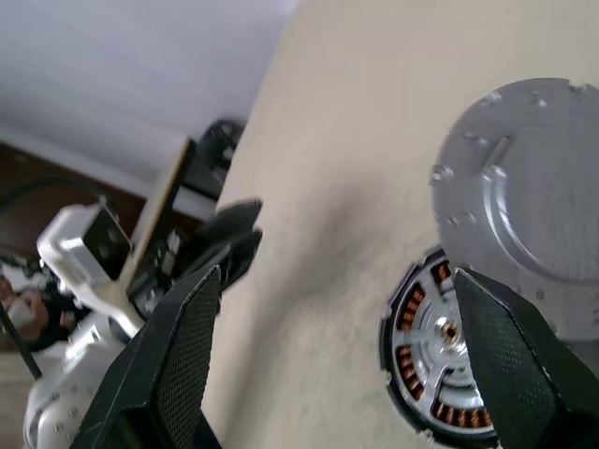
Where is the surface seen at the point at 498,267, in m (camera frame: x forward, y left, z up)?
(0.119, -0.067, -0.014)

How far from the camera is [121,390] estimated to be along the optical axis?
62mm

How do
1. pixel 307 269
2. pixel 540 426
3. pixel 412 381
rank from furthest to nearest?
1. pixel 307 269
2. pixel 412 381
3. pixel 540 426

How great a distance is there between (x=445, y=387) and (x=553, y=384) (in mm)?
105

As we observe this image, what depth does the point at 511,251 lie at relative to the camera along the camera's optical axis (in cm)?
12.0

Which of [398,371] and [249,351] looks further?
[249,351]

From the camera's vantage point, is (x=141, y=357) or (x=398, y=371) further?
(x=398, y=371)

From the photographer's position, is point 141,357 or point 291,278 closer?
point 141,357

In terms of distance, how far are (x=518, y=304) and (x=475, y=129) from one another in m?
0.069

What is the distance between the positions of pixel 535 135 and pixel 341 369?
18.4 cm

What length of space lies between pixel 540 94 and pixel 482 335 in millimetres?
79

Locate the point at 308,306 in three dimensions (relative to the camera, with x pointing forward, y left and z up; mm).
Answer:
(311, -13, -69)

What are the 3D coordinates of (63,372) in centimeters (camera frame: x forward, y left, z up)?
(25.6, 16.0, -10.4)

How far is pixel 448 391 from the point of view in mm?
154

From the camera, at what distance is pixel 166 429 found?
0.064 meters

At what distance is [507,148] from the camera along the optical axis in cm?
12.2

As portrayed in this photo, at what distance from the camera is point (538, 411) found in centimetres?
6.5

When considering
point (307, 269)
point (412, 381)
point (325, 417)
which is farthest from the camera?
point (307, 269)

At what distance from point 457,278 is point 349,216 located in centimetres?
20.8

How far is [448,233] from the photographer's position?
0.129 metres

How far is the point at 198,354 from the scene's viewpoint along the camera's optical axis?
0.274 feet

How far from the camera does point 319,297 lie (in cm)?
30.2
